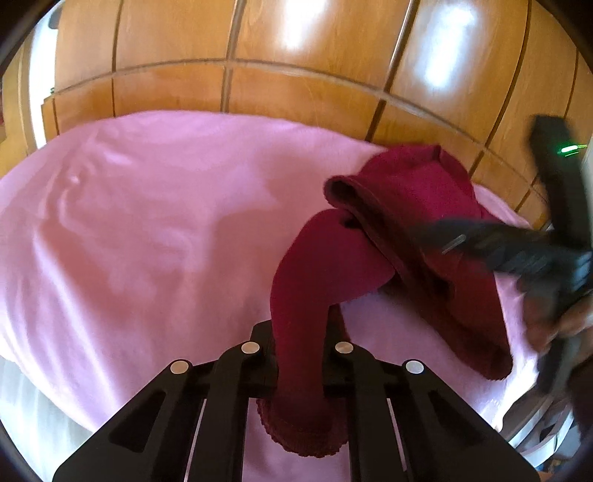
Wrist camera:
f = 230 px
the depth at the glossy orange-brown wooden wardrobe wall seen at <296, 55>? No need to be exact. Write numbers in words. thirty-eight centimetres
Looking at this photo, what's the depth of pixel <436, 104>? No need to be exact. Write numbers in words. forty-four centimetres
The pale pink bed sheet seen at <148, 222> is it farther from camera than pixel <425, 123>? Reply YES or NO. NO
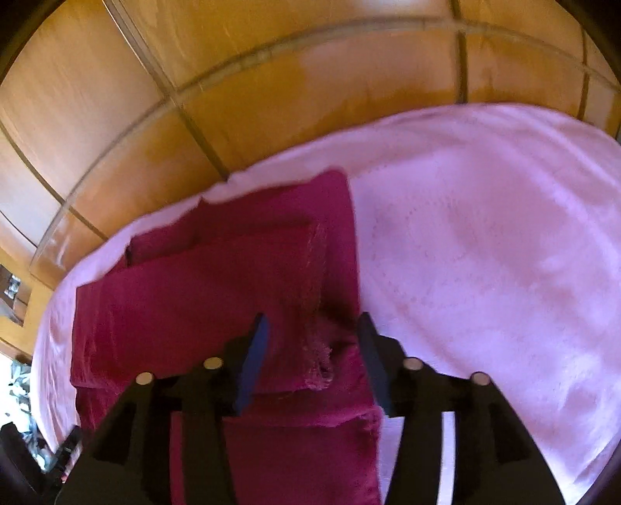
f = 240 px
the depth at the garment seen at <216, 295>? No need to be exact. Write numbers in words. fifteen centimetres
Looking at this photo, what's the depth of the pink cloth seen at <485, 241>? No need to be exact. Write numbers in words. fourteen centimetres
Pixel <266, 463> is it farther from camera than pixel <381, 200>? Reply YES or NO. NO
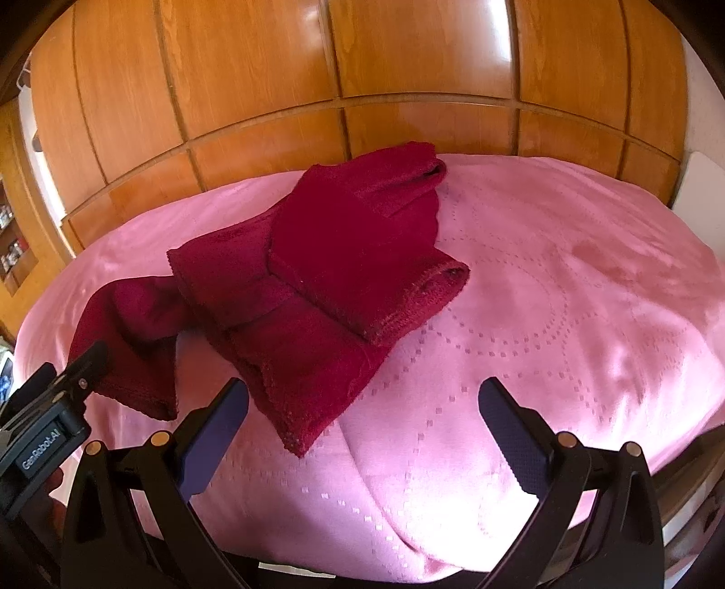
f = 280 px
the depth at pixel <431, 302>? No need to be exact. Write numbers in words. sixteen centimetres
Looking at this photo, what's the depth of the wooden wardrobe seen at <363, 68>? No need to be exact. Write numbers in words. twenty-seven centimetres
Pixel <148, 232> is it farther from camera than pixel <501, 393>? Reply YES or NO. YES
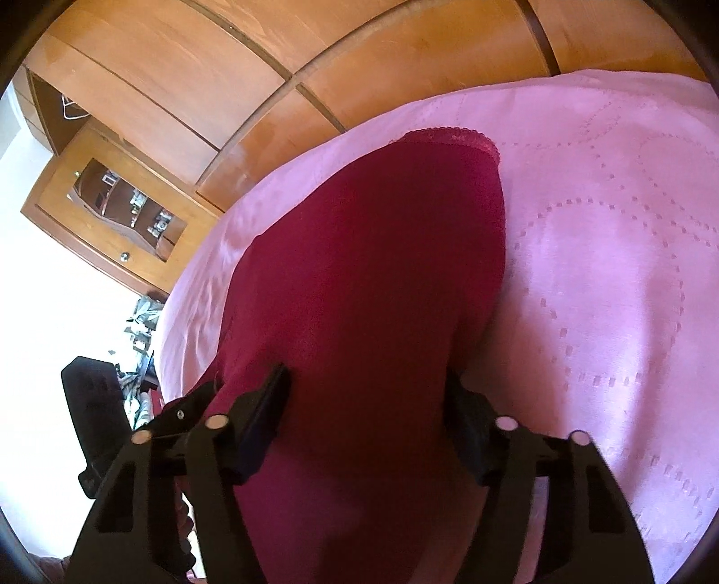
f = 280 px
the depth at pixel <551, 151>? No need to be exact. Write numbers in words. thirteen centimetres
Looking at this photo, what's the depth of pixel <342, 360>? No need to be exact. Write numbers in words. ten centimetres
Pixel <241, 148> is it farther from camera than pixel <580, 379>? Reply YES or NO. YES
